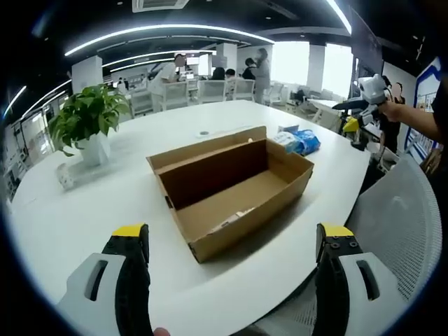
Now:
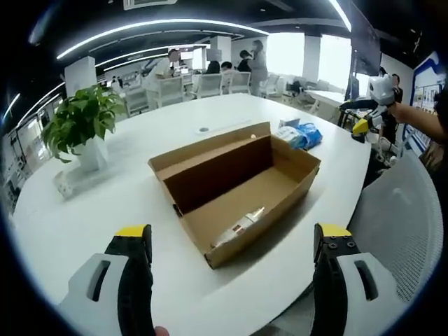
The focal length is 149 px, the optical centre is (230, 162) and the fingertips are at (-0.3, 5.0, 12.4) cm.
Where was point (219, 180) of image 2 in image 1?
[213, 180]
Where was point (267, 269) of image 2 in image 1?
[255, 267]
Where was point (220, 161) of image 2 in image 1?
[215, 161]
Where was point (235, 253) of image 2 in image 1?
[222, 249]
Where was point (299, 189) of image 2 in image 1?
[291, 190]
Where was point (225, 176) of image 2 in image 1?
[219, 175]
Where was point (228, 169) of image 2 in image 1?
[222, 169]
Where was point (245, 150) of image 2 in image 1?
[240, 152]
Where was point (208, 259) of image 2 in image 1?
[194, 249]
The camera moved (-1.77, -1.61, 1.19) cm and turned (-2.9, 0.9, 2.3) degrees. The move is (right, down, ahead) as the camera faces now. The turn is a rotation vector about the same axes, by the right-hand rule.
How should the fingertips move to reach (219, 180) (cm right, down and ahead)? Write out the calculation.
Match in image 1: (213, 180)
Lens distortion: small
Corrected for the turn = (213, 180) rotated by (2.9, -0.9, -2.3) degrees = (211, 173)
Disparity in x = 211 - 219 = -8 px, too small to triangulate
Depth by eye ≈ 32.6 cm
Right of the camera = (x - centre x) · depth / focal length = (219 - 230) · 32.6 / 149 = -2.4 cm
Down from the camera = (y - centre y) · depth / focal length = (180 - 162) · 32.6 / 149 = 3.9 cm
From the fingertips = (right, down, depth) - fingertips = (-2.4, 3.9, 32.6) - (-0.3, 5.0, 12.4) = (-2.1, -1.1, 20.2) cm
If I closed now, would that point be between the fingertips? no
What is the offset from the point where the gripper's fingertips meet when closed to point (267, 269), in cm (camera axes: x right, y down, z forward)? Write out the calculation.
Match in image 1: (255, 267)
Lens distortion: too large to triangulate
Depth by eye ≈ 19.6 cm
Right of the camera ≈ 6.3 cm
Down from the camera ≈ 18.1 cm
From the fingertips = (right, down, depth) - fingertips = (6.3, 18.1, 19.6) - (-0.3, 5.0, 12.4) = (6.6, 13.1, 7.2) cm
If I closed now, would that point be between the fingertips? no
